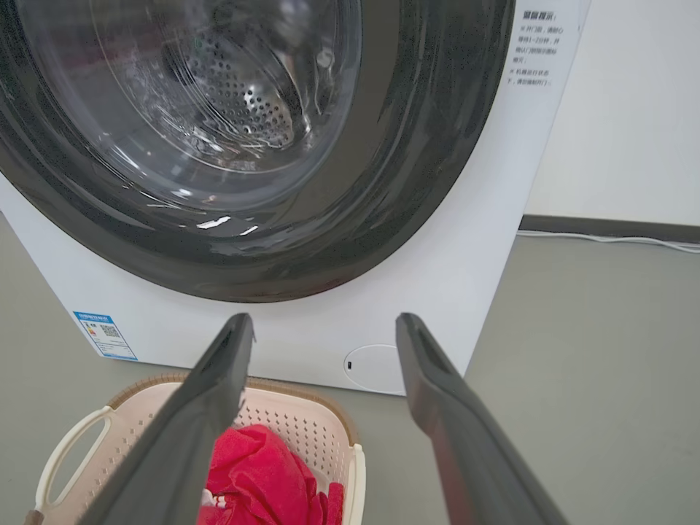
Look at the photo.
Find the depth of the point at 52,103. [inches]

13.9

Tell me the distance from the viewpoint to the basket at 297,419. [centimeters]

42.1

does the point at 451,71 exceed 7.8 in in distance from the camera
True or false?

True.

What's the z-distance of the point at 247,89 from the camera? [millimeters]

365

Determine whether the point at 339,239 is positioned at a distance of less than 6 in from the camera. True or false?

False.

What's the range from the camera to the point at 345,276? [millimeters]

401

